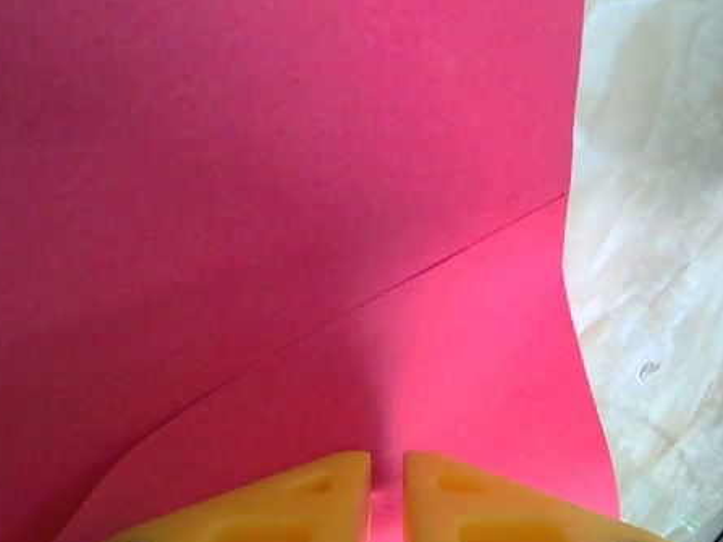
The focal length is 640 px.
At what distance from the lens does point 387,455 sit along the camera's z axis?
9.6cm

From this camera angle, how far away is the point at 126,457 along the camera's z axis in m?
0.065

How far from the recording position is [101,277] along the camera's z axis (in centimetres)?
5.6

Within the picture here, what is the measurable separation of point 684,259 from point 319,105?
0.403 feet

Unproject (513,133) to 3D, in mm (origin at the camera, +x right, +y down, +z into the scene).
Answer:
(21, -19, 87)

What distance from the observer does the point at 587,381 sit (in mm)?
138

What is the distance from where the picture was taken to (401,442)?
3.81 inches

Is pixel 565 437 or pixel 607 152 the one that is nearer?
pixel 607 152

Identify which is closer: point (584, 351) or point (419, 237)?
point (419, 237)

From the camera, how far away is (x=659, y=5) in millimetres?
99

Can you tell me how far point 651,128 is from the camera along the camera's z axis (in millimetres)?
114

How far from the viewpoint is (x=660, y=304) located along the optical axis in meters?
0.154

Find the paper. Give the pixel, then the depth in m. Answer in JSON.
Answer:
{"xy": [228, 146], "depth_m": 0.059}

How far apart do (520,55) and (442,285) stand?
0.106 ft

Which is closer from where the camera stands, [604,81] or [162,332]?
[162,332]

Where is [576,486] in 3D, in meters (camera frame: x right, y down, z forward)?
(0.053, 0.053, 0.156)

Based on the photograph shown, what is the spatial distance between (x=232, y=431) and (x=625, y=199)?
0.279 ft

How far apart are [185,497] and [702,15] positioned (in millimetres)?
114
